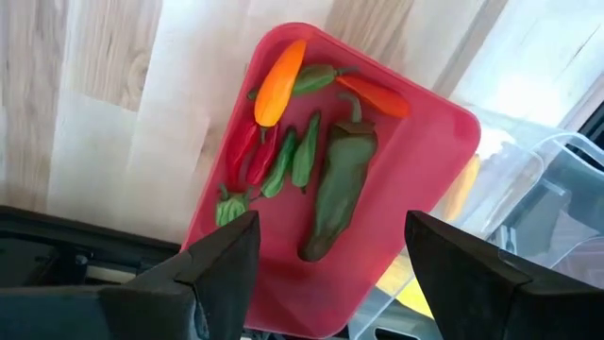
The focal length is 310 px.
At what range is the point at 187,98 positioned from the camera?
195 mm

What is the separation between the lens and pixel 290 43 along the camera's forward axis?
0.179m

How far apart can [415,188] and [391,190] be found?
0.074 feet

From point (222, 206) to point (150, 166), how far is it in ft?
0.192

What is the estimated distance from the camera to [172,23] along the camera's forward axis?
17.4cm

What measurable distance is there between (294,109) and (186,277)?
15.9 cm

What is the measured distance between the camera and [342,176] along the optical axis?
198mm

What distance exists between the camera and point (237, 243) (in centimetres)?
8.1

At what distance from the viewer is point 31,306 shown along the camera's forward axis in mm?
36

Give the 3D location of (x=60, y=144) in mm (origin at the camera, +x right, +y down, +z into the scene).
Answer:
(-159, -19, 197)

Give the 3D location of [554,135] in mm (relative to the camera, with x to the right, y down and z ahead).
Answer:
(204, -31, 248)

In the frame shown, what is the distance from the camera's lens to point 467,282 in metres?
0.072

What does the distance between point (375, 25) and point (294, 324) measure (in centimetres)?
21.3

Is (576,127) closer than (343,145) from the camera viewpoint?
No

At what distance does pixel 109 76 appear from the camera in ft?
0.597

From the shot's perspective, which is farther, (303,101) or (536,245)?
(536,245)

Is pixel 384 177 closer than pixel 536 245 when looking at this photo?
Yes
